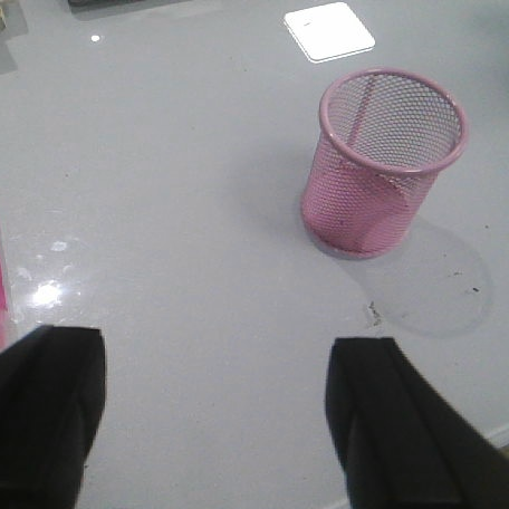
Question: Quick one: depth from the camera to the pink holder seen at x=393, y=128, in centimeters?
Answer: 37.8cm

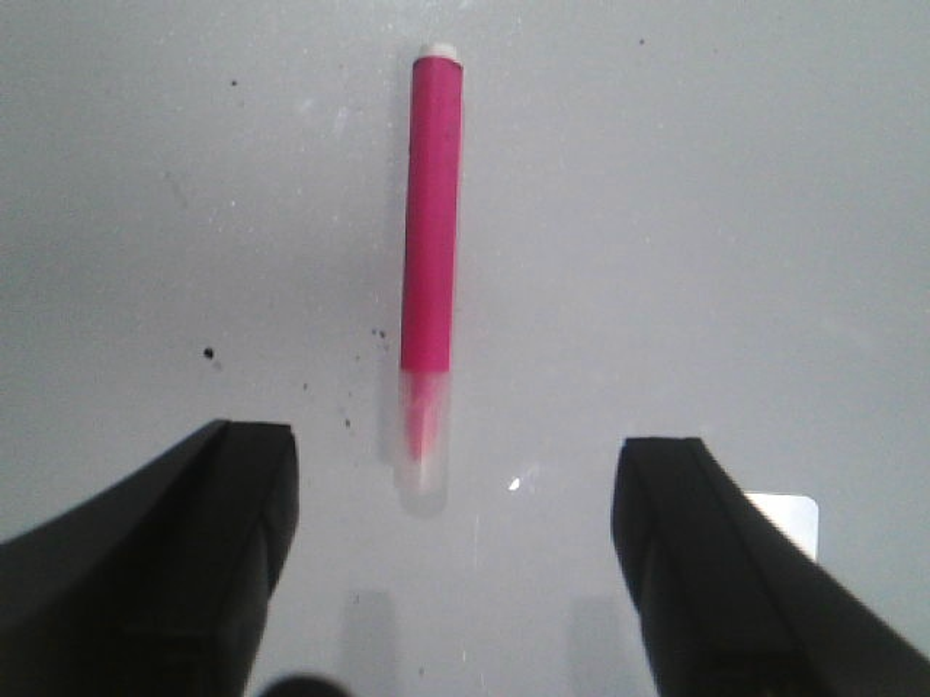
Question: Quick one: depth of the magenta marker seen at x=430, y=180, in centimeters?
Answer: 22.2cm

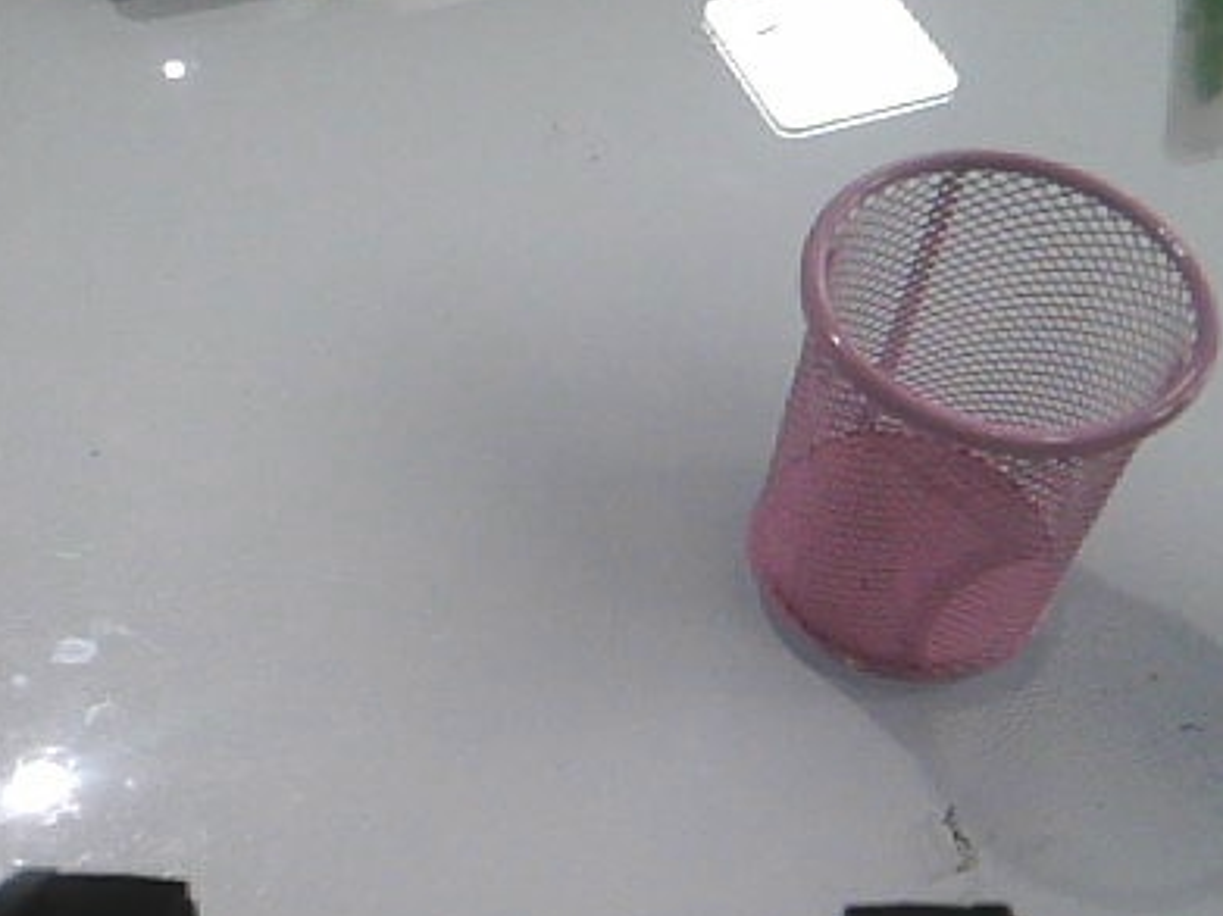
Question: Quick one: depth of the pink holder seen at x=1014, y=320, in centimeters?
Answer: 37.7cm

